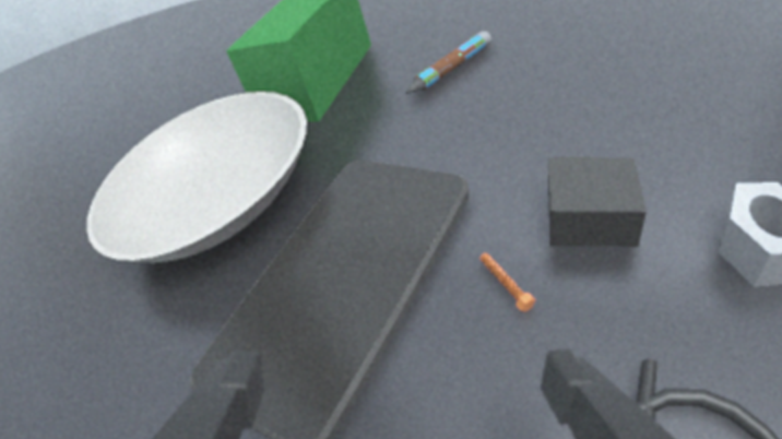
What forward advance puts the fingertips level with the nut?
0.038 m.
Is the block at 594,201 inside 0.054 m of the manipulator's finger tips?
No.
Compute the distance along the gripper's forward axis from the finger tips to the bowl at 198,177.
0.194 m.
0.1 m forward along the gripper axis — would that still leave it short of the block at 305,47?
Yes.
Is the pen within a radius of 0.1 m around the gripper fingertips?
No.
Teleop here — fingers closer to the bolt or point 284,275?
The bolt.
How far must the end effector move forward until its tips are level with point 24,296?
0.155 m.
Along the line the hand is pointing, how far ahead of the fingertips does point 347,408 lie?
0.043 m.
